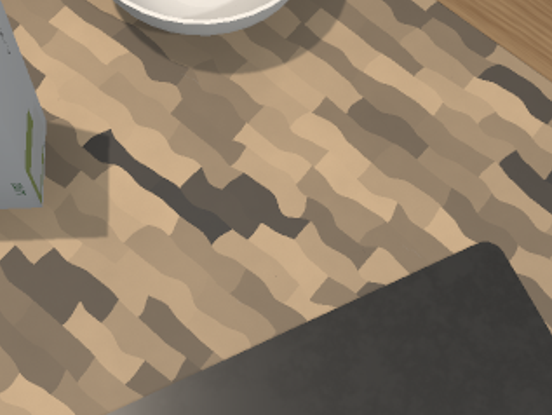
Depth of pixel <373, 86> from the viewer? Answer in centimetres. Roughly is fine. 68 cm
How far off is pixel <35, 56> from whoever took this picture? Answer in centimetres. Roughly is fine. 68 cm
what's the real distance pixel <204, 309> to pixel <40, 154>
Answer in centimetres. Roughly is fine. 14 cm
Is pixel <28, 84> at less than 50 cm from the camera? No
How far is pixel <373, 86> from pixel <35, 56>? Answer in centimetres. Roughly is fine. 23 cm
